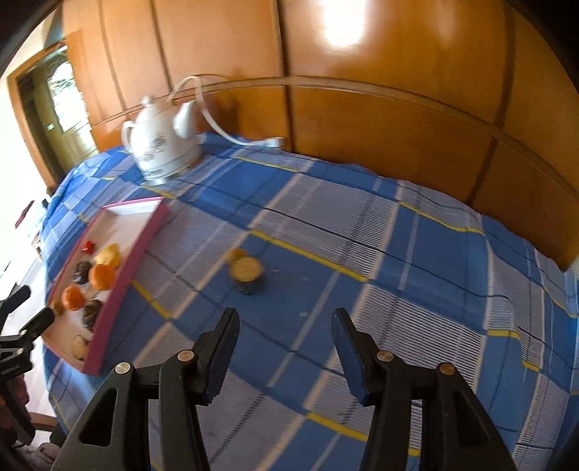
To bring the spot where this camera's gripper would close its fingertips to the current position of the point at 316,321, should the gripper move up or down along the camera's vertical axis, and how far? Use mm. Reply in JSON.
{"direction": "down", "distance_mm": 33}

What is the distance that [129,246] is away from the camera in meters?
0.30

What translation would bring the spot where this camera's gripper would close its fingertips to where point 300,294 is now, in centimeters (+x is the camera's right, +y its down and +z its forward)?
(1.6, 0.8, 10.6)

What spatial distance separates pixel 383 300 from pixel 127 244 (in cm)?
37.7

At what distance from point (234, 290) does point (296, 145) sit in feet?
1.12

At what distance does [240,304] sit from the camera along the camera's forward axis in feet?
0.77

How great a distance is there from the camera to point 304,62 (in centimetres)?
28.2

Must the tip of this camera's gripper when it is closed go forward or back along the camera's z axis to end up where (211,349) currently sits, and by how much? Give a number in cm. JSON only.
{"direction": "back", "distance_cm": 4.9}

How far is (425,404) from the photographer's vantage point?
58 mm

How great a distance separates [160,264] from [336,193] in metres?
0.28

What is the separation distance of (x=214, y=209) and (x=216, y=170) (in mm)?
126

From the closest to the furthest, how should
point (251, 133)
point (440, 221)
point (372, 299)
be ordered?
point (372, 299)
point (440, 221)
point (251, 133)

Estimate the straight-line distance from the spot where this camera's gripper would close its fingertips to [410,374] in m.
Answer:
0.08

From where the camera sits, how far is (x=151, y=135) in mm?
332

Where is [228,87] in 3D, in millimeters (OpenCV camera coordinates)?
(-126, -371, 386)

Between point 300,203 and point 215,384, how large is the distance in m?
0.29

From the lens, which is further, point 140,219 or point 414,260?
point 140,219

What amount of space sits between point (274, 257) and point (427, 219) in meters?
0.24

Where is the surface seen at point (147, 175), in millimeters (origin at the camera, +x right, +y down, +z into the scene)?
(-307, -172, 404)

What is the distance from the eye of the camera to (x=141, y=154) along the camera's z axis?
35.5cm

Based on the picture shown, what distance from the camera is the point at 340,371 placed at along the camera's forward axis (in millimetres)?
181

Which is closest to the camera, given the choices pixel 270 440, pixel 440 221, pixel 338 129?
pixel 270 440

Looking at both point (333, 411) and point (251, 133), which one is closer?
point (333, 411)

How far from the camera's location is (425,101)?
23.4 centimetres

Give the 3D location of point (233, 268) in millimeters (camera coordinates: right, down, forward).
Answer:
(-55, 17, 233)

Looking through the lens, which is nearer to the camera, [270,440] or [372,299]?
[270,440]

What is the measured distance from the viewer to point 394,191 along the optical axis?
1.053 ft
